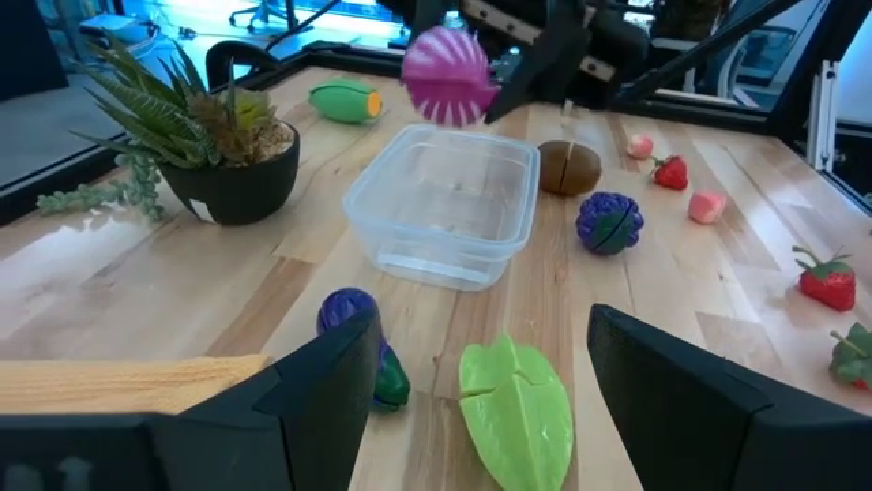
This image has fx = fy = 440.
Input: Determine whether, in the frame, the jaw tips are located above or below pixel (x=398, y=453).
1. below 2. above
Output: 2
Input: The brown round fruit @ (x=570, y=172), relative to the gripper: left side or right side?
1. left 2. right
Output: 2
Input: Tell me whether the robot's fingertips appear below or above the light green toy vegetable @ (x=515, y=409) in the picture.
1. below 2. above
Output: 2
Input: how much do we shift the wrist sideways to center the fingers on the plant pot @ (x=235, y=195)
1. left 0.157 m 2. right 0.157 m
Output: 1
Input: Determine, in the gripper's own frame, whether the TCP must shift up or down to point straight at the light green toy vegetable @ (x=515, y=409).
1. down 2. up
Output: 1
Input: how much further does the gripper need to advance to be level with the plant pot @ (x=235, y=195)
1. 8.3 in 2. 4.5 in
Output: 1
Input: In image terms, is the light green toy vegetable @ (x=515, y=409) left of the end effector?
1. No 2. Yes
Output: 1
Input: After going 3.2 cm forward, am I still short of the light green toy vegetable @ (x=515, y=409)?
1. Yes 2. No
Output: 1
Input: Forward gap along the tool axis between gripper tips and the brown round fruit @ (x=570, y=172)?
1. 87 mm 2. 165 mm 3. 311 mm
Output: 3
